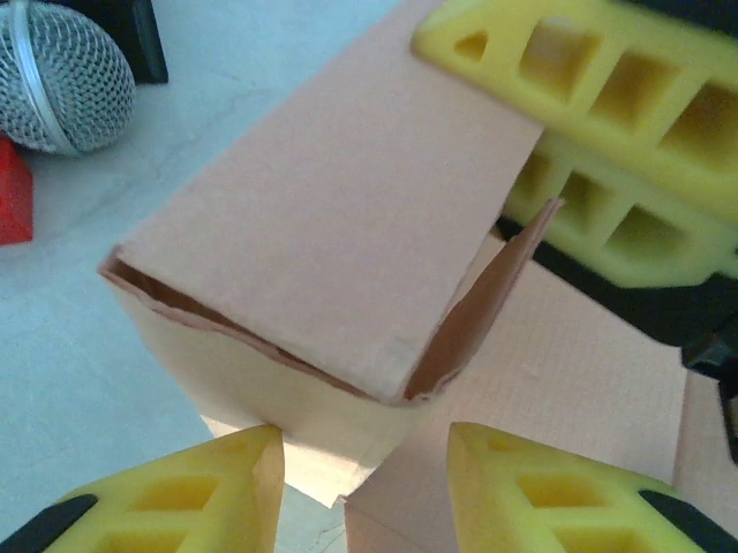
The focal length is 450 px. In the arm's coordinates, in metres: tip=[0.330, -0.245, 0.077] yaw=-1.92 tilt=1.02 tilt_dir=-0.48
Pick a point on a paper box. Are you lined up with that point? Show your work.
Paper box: at (336, 230)
Where the gripper would land if it went straight down: (366, 449)
Gap right in the image ≈ -0.014 m
Gap up in the image ≈ 0.017 m
Image right, in the arm's axes = (cos(yaw), sin(yaw)) = (cos(-1.92), sin(-1.92)) = (-0.342, -0.940)
Image up, in the arm's axes = (-sin(yaw), cos(yaw)) = (0.940, -0.342)
Move = gap right × image right + gap up × image up = -0.014 × (-0.342, -0.940) + 0.017 × (0.940, -0.342) = (0.021, 0.007) m
New position = tip + move = (0.330, -0.245) + (0.021, 0.007) = (0.351, -0.238) m
Length of the move = √(0.021² + 0.007²) = 0.022 m
Lined up (within 0.02 m)? 0.022 ≥ 0.02, so no
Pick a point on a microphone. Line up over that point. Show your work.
Microphone: at (63, 75)
Where the gripper would land if it went straight down: (366, 449)
Gap right in the image ≈ -0.096 m
Gap up in the image ≈ 0.115 m
Image right, in the arm's axes = (cos(yaw), sin(yaw)) = (cos(-1.92), sin(-1.92)) = (-0.342, -0.940)
Image up, in the arm's axes = (-sin(yaw), cos(yaw)) = (0.940, -0.342)
Move = gap right × image right + gap up × image up = -0.096 × (-0.342, -0.940) + 0.115 × (0.940, -0.342) = (0.141, 0.051) m
New position = tip + move = (0.330, -0.245) + (0.141, 0.051) = (0.471, -0.194) m
Length of the move = √(0.141² + 0.051²) = 0.150 m
Lined up to begin with (within 0.02 m)? 0.150 ≥ 0.02, so no
